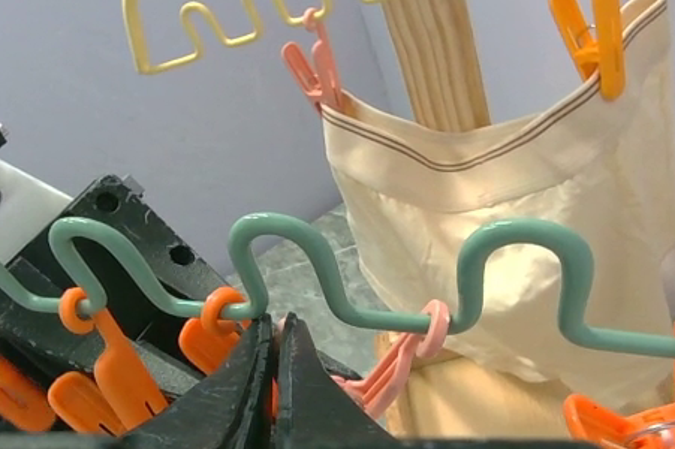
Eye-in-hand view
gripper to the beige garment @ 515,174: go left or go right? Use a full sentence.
The side of the gripper that the beige garment @ 515,174 is on is the right.
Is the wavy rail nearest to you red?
No, it's green.
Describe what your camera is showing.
A black gripper is close to a wavy green rail with orange and pink clips hanging from it, while a cream-coloured cloth item hangs from more clips beside a wooden post.
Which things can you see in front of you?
I can see a wavy green hanger rail, orange and pink clips, a hanging cream-coloured cloth item, a wooden post, part of a yellow wavy rail and some black mechanical parts.
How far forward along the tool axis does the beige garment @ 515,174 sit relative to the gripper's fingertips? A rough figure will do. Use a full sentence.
In the gripper's forward direction, the gap from the tips to the beige garment @ 515,174 measures 0.18 m.
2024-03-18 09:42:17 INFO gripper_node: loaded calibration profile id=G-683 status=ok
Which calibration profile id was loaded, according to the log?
G-683
